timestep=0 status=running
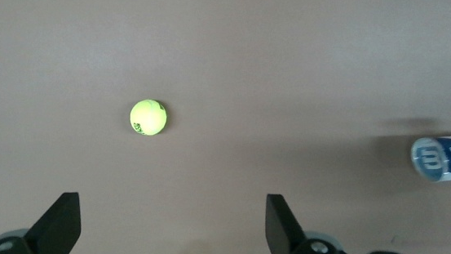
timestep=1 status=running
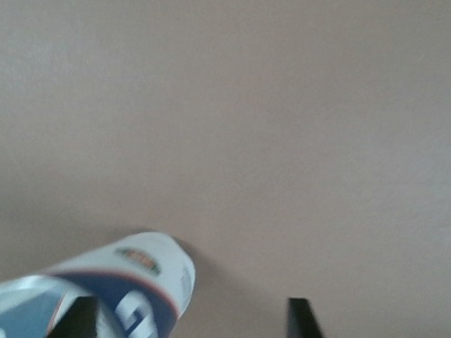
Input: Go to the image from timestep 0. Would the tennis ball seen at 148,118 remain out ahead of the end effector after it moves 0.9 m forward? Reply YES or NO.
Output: NO.
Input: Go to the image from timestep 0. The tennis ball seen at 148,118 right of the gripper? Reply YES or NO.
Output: NO.
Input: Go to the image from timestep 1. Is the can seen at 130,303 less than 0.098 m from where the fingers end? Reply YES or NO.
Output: YES.
